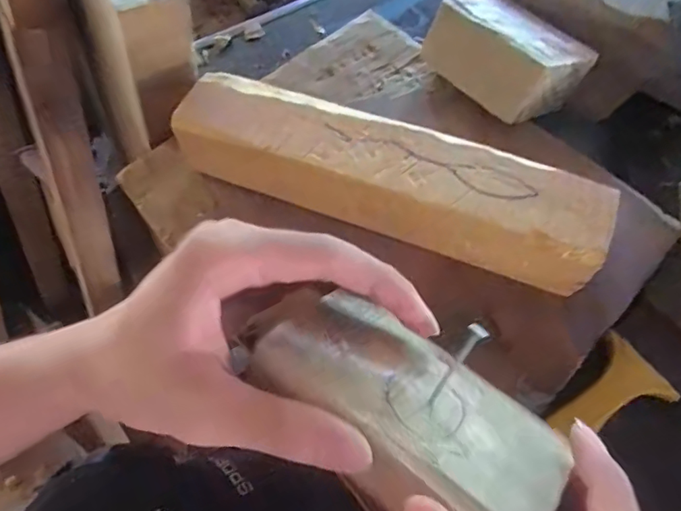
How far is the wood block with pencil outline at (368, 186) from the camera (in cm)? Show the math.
Endpoints: (179, 104), (608, 248)
Real size ≈ 23.8 cm
Apparent size = √((608 − 179)² + (248 − 104)²) = 453 px
Focal length ≈ 520 px
Depth = focal length × real size / apparent size = 520 × 23.8 / 453 = 27.3 cm
